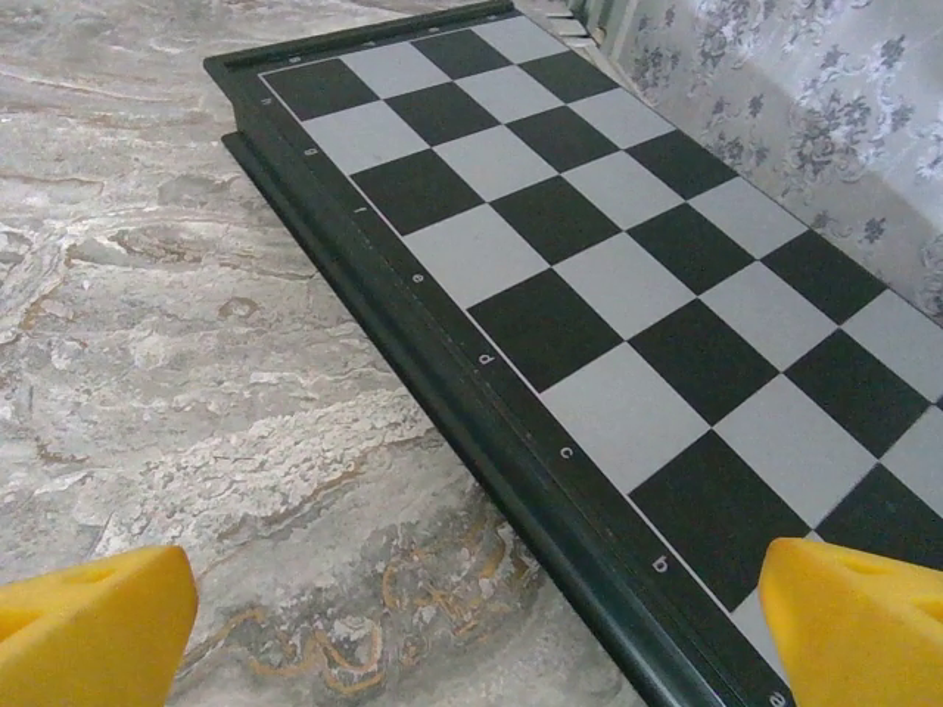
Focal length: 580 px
Looking at the image, is the black-and-white checkered board @ <590, 249> situated on the gripper's left or right?
right
